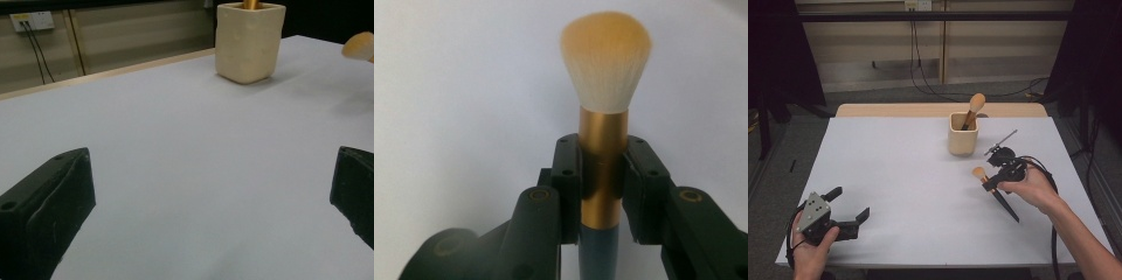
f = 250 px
Query: Depth of the brush @ (602, 140) from the viewer?
Result: 7.4 centimeters
Query: So how far is the brush @ (602, 140) from the surface at (453, 117)?
Result: 13.9 centimeters
Query: Depth to the surface at (441, 18), please.
Result: 18.8 centimeters
Query: Work out how far the surface at (489, 108) is from the surface at (659, 147).
Result: 11.5 centimeters
Query: What distance separates the surface at (659, 147) from the camera?
Result: 15.4 centimeters
Query: Which is the far one, the surface at (736, 193) or the surface at (467, 68)?
Result: The surface at (467, 68)
